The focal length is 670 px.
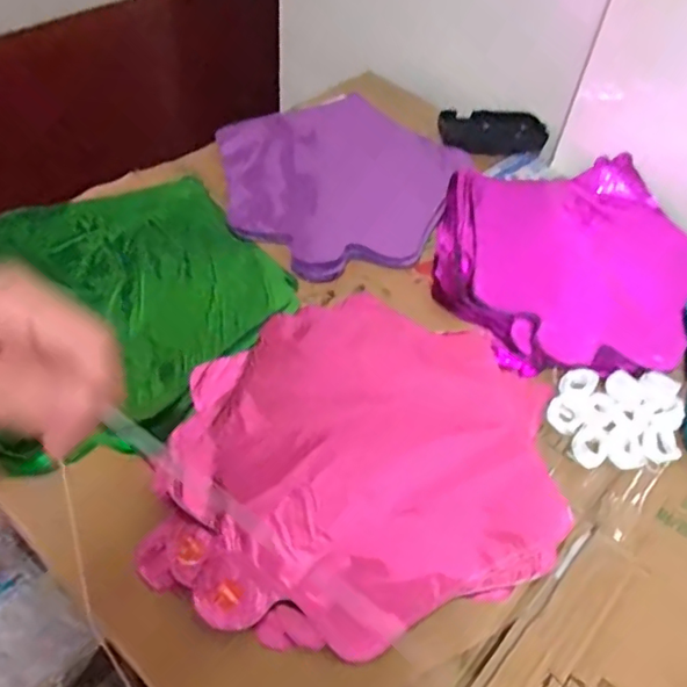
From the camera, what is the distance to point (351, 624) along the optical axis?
0.370m

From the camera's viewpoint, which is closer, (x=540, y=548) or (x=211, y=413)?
(x=540, y=548)

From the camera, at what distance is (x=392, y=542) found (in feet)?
1.302

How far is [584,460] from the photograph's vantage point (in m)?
0.451

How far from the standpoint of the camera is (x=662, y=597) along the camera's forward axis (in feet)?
1.285

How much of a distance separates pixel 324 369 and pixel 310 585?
155 mm

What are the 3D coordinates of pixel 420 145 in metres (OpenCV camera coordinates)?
(0.077, -0.198, 0.667)

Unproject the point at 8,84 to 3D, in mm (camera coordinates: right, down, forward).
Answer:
(-431, -334, 857)

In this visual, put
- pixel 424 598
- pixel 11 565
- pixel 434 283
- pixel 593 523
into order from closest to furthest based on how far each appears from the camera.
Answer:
1. pixel 424 598
2. pixel 593 523
3. pixel 434 283
4. pixel 11 565

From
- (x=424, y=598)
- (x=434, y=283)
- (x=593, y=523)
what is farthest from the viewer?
(x=434, y=283)

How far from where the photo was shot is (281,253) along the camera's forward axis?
554 mm

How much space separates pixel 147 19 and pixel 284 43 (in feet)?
0.650

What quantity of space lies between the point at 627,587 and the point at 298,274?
32.4 centimetres

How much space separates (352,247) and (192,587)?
0.989 feet

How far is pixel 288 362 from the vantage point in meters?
0.478

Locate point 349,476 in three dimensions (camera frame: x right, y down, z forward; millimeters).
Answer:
(4, 84, 419)

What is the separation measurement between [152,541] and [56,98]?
2.497 ft

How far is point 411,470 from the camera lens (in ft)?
1.399

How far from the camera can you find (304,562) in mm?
381

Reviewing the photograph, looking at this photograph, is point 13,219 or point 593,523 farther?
point 13,219

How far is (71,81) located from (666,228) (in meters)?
0.791

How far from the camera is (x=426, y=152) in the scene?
25.93 inches

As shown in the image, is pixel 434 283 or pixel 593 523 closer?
pixel 593 523
